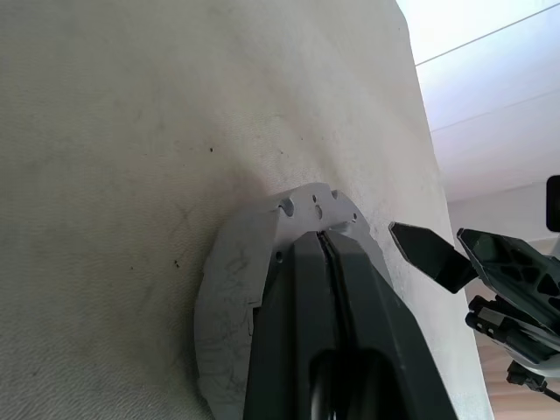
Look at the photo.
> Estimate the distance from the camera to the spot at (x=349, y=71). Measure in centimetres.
30.2
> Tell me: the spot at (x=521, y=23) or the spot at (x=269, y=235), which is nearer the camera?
spot at (x=269, y=235)
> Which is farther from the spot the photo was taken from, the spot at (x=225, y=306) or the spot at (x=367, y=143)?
spot at (x=367, y=143)
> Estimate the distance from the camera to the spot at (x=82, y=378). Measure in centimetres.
7.8
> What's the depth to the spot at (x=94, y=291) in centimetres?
8.4
